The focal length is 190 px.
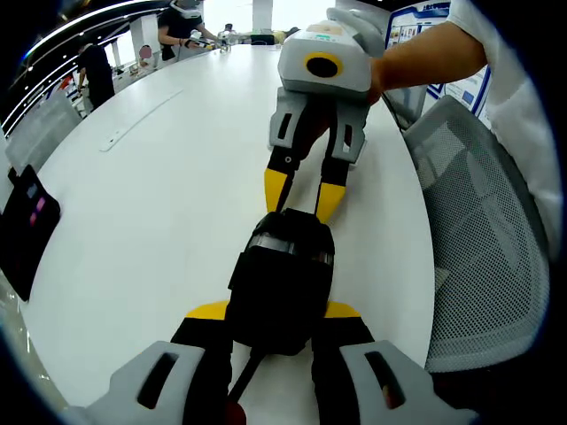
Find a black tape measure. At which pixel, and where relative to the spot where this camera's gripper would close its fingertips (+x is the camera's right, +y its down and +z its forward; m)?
[281, 283], offset (-0.003, -0.029, -0.039)

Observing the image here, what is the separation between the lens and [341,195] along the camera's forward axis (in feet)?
0.528

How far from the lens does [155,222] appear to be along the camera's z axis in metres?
0.185

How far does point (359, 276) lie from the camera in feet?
0.560

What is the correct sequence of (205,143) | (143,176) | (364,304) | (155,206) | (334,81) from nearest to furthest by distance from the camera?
(334,81)
(364,304)
(155,206)
(143,176)
(205,143)

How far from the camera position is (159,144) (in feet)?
0.866

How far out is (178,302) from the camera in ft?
0.474

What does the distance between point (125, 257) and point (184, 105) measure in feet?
1.202

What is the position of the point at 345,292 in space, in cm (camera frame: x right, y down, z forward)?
(6.4, 7.5, 16.2)

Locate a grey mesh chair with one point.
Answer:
(478, 239)

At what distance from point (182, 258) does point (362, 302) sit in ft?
0.603

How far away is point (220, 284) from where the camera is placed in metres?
0.159

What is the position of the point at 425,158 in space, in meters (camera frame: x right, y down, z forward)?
(0.303, -0.118, 0.287)

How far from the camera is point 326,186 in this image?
16.0 centimetres

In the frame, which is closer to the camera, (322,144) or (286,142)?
(286,142)

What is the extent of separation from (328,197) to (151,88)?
0.797m

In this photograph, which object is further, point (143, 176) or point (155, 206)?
point (143, 176)

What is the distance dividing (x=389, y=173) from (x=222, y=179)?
0.245 meters

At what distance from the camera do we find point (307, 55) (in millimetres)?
99
